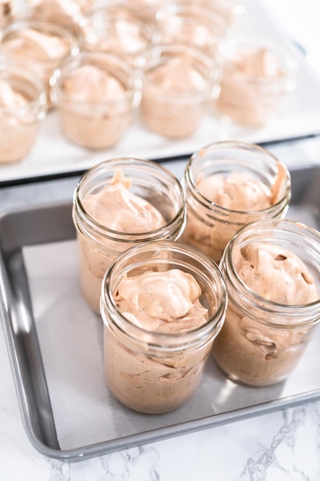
> The jar rim seen at x=166, y=336 is how far from the camera?
(a) 0.83 meters
(b) 0.54 meters
(b) 0.54 meters
> Ignore everything else; how wide is the jar rim seen at x=166, y=336?
(a) 0.11 meters
(b) 0.07 meters
(c) 0.15 meters
(d) 0.05 meters
(b) 0.07 meters
> What's the distance to the glass mason jar seen at x=151, y=348 from the camera position?
(a) 0.55 meters
(b) 0.17 meters
(c) 0.31 meters
(d) 0.99 meters
(a) 0.55 meters
> will need to grip the glass mason jar seen at x=151, y=348, how wide is it
(a) 0.16 meters
(b) 0.07 meters
(c) 0.11 meters
(d) 0.25 meters
(b) 0.07 meters
> Along its longest axis, how long is the glass mason jar seen at x=151, y=348?
(a) 0.06 meters
(b) 0.10 meters
(b) 0.10 meters
